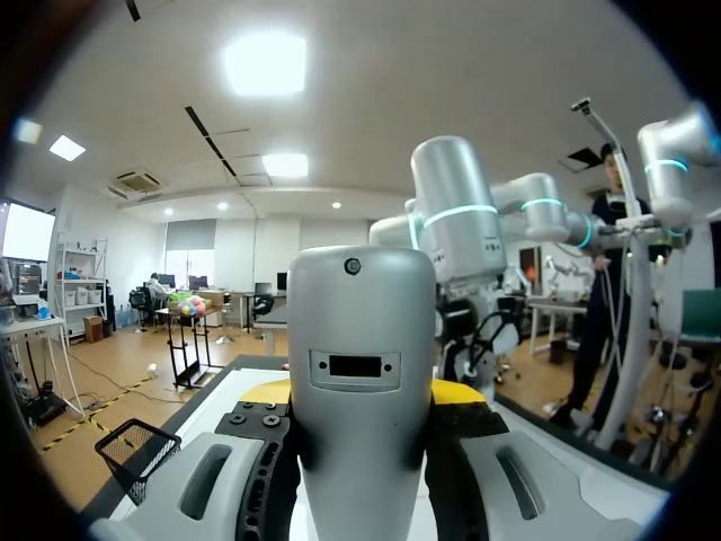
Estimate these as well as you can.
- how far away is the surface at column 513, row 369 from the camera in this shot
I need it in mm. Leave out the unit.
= 2226
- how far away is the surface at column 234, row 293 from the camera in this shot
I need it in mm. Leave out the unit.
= 4263
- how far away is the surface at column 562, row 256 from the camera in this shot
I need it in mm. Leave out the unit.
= 3457
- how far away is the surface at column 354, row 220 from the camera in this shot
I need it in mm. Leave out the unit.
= 5198
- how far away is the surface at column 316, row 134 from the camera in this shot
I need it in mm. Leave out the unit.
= 2285
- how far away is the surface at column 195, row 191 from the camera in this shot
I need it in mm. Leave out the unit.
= 3255
